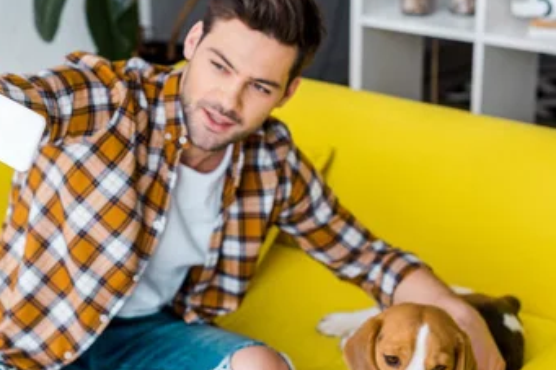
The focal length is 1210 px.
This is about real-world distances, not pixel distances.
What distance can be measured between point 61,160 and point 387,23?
3.65 ft

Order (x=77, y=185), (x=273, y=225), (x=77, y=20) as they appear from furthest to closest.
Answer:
(x=77, y=20)
(x=273, y=225)
(x=77, y=185)

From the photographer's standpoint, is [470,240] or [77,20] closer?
[470,240]

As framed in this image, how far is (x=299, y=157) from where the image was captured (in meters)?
2.11

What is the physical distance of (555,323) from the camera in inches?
87.7

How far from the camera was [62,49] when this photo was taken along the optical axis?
350 cm

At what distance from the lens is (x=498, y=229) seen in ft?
7.52

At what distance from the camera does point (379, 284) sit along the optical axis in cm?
203

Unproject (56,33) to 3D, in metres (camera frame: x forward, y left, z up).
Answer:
(3.20, 0.59, 0.40)

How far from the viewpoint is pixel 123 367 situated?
199 cm

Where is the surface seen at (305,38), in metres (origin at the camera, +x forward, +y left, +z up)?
(1.86, -0.04, 0.22)

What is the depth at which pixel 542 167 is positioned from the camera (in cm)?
226

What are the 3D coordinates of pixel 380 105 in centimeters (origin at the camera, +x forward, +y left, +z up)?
(249, -21, 16)

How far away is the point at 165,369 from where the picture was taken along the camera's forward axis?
1.96 metres

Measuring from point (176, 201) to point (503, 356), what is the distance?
586 mm

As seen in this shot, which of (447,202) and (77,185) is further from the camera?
(447,202)

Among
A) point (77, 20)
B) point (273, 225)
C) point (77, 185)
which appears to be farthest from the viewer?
point (77, 20)

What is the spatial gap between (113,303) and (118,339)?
4.3 inches

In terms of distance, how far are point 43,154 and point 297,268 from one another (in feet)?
2.31

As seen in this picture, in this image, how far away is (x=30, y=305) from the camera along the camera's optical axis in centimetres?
192

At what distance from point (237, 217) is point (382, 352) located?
399 mm

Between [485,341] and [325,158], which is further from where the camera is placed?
[325,158]

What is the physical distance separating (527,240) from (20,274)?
0.93 m
